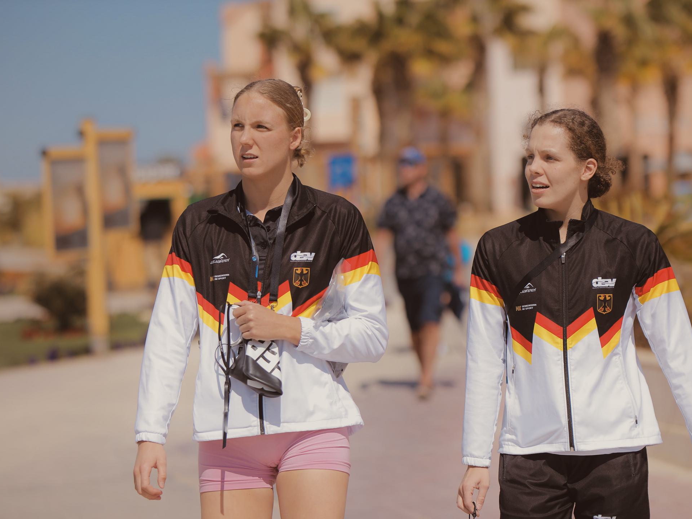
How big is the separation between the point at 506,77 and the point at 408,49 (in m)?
13.2

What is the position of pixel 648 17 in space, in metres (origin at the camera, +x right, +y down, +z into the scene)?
(11.55, -9.22, 33.53)

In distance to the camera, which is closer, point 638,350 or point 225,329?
point 225,329

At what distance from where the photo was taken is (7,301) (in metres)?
20.8

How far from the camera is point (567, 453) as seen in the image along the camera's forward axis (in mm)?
2661

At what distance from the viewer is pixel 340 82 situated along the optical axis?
4714cm

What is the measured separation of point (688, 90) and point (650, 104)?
2.75 meters

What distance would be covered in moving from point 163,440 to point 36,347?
36.7 feet

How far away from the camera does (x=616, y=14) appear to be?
31.6 m

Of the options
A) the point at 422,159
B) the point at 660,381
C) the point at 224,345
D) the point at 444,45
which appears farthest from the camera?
the point at 444,45

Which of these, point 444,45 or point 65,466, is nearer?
point 65,466

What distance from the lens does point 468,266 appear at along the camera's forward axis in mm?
13147

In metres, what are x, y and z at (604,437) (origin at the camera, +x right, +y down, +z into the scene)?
(0.76, 0.52, 2.60)

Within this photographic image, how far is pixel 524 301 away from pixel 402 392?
5594 millimetres

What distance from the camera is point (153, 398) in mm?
2645

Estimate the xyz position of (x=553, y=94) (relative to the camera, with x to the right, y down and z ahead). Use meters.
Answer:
(10.44, -8.28, 44.21)

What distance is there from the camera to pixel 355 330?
2.68 meters

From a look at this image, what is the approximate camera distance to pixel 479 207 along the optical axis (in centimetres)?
3434

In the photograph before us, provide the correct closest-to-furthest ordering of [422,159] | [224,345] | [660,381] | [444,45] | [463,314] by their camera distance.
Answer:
1. [224,345]
2. [660,381]
3. [422,159]
4. [463,314]
5. [444,45]

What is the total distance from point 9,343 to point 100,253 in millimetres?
2977

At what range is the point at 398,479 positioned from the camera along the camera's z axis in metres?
5.59

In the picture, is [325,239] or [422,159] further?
[422,159]

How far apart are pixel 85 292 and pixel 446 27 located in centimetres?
2272
